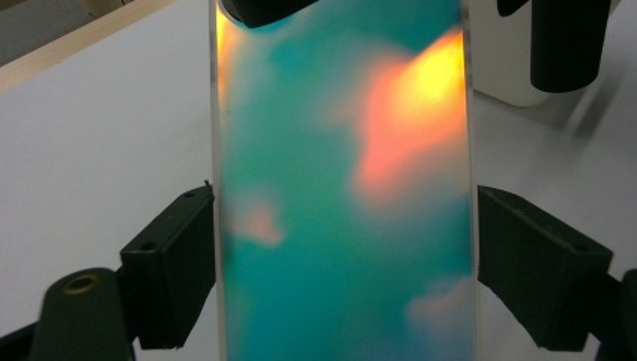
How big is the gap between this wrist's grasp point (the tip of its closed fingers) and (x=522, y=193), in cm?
15.4

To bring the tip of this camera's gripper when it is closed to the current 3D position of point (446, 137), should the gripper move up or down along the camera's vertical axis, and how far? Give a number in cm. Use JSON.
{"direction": "up", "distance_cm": 1.8}

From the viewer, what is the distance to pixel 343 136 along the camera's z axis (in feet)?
0.26

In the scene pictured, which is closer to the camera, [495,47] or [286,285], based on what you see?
[286,285]

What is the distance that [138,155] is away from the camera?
0.25 m

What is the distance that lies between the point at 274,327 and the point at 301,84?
0.206 ft

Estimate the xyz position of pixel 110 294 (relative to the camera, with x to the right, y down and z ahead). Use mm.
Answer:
(-37, 20, 58)

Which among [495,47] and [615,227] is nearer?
[615,227]

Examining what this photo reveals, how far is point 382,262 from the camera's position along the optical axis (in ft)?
0.28

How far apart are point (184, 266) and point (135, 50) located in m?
0.34

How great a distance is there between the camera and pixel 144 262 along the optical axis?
64mm

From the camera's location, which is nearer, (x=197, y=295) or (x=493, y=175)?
(x=197, y=295)

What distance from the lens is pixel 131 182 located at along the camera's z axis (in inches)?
9.19

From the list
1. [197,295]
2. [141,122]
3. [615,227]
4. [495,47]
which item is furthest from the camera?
[141,122]

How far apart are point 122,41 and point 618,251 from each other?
17.77 inches

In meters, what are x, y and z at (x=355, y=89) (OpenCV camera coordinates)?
(0.009, -0.022, 0.080)

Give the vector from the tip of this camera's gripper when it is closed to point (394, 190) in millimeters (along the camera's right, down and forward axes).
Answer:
(9, -5, -31)

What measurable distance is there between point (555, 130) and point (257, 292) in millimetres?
251

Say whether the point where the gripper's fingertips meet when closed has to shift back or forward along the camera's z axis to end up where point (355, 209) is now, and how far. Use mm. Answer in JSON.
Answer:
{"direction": "back", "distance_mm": 30}

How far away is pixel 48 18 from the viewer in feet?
5.66

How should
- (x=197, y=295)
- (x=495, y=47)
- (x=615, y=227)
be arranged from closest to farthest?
(x=197, y=295) < (x=615, y=227) < (x=495, y=47)

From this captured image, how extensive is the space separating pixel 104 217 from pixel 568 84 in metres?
0.30

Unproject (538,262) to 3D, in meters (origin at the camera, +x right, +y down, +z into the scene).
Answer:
(0.047, 0.017, 0.069)

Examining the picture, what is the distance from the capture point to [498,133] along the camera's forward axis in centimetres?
23.8

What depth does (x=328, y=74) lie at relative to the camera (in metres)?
0.08

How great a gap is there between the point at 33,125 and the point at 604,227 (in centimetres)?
42.6

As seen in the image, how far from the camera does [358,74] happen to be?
80 mm
